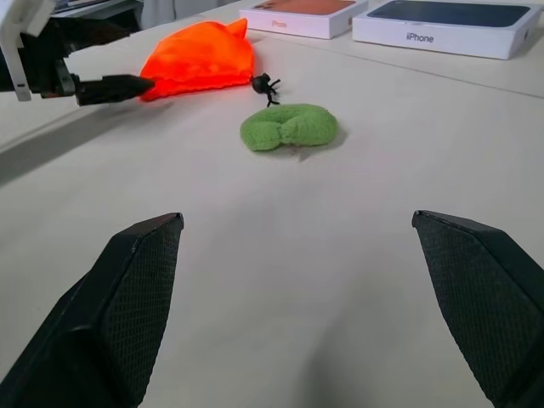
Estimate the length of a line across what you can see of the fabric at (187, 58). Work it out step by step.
Actual size ~ 12.2 cm
Edges: (144, 66), (251, 48)
Size in pixels = sqrt((251 - 144)**2 + (66 - 48)**2) = 109 px
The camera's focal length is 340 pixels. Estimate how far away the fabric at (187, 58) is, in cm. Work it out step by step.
Distance = focal length * actual size / size in pixels = 340 * 12.2 / 109 = 38.1 cm
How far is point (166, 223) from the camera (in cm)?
8.8
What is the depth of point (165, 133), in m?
0.299
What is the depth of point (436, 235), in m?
0.089
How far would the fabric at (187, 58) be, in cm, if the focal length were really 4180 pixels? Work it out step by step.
Distance = focal length * actual size / size in pixels = 4180 * 12.2 / 109 = 467.9 cm
